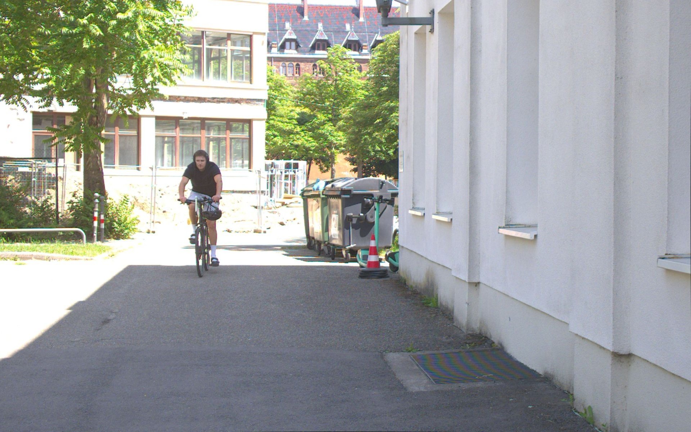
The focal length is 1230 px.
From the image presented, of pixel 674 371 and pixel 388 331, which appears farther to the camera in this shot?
pixel 388 331

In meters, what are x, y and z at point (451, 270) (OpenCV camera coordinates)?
(1.17, 0.64, 13.36)

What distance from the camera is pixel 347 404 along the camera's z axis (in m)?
8.18

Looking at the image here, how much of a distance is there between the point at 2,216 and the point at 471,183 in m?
17.8

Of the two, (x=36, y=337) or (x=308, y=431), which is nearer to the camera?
(x=308, y=431)

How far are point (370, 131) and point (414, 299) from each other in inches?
2219

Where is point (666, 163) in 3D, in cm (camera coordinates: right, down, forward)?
(163, -24, 624)

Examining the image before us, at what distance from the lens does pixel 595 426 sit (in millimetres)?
7182

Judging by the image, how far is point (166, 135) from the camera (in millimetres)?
57642

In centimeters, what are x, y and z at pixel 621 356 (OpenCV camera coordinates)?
(151, 78, 669)

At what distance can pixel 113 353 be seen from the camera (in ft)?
34.4

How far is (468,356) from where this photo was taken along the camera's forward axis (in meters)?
10.1

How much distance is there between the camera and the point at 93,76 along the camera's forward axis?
26.1m

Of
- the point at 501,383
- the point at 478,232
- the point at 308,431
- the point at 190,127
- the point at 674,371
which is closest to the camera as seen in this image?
the point at 674,371

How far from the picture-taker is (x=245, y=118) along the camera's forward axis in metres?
59.9

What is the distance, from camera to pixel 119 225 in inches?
1130

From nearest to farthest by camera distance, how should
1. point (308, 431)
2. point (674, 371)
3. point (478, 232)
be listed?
1. point (674, 371)
2. point (308, 431)
3. point (478, 232)

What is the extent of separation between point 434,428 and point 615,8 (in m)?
2.62

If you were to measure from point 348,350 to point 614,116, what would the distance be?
4530 mm

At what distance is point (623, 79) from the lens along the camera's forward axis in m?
6.64

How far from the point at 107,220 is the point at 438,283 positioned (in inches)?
492

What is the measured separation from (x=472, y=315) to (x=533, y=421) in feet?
13.3

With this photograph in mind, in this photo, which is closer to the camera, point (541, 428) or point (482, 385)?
point (541, 428)
